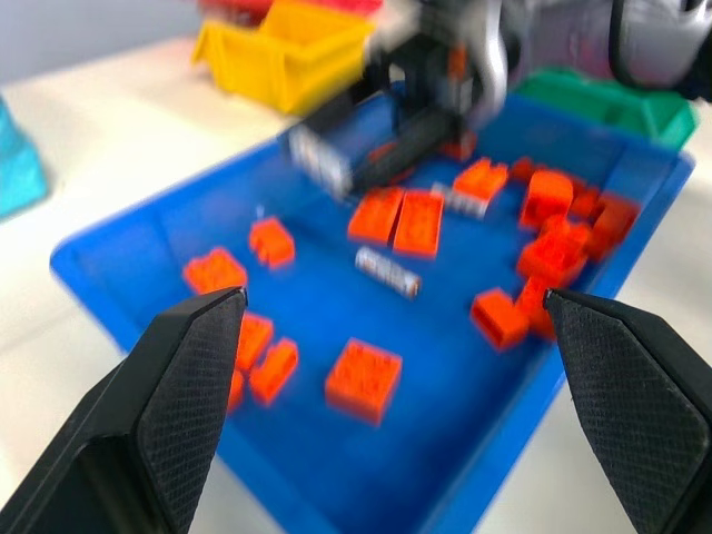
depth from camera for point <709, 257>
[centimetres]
32.2 centimetres.
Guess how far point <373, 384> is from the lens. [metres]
0.222 metres.
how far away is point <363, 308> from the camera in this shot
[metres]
0.278 metres.
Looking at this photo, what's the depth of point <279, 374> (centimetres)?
23.5 centimetres.
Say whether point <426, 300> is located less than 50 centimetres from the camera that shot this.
Yes.
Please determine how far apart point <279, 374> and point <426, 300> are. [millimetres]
106 millimetres.
